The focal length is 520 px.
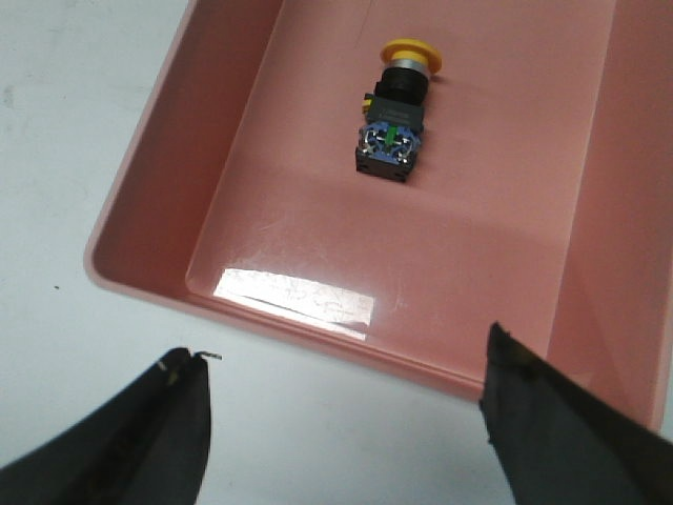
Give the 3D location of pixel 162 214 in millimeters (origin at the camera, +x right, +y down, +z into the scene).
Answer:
(-87, -13, 265)

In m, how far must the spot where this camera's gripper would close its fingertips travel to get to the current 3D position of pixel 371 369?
0.191

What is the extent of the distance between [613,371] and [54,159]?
340mm

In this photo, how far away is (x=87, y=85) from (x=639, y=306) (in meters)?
0.348

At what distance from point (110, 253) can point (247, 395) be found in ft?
0.399

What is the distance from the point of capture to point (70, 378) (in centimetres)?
30.5

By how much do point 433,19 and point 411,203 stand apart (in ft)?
0.438

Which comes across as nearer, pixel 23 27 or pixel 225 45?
pixel 225 45

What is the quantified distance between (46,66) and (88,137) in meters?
0.062

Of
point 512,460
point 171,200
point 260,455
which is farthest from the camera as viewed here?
point 260,455

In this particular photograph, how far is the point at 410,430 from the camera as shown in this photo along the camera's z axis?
296mm

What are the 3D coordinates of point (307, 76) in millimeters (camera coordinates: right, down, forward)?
(-17, -109, 346)

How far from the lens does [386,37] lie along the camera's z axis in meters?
0.354

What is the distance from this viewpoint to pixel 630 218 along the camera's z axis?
25.6 cm

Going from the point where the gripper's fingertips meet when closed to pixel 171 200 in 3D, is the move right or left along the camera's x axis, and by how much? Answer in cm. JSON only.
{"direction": "left", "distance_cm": 8.7}

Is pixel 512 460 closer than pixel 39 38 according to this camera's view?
Yes

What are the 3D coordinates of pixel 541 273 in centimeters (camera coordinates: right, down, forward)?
(12.5, 2.0, 31.4)

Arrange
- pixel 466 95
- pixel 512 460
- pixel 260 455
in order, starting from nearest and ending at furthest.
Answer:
1. pixel 512 460
2. pixel 260 455
3. pixel 466 95

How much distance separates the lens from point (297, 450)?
295 mm

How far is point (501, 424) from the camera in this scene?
10.5 centimetres

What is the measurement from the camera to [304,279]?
31.1 cm

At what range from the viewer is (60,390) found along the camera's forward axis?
0.996 feet

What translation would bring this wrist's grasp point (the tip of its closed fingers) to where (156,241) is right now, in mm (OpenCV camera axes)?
(-94, -31, 149)

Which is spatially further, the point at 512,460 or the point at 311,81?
the point at 311,81

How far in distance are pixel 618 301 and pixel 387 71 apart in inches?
7.14

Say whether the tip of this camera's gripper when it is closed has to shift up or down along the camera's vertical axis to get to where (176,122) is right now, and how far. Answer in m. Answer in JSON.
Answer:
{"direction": "up", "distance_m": 0.089}

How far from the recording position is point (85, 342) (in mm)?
310
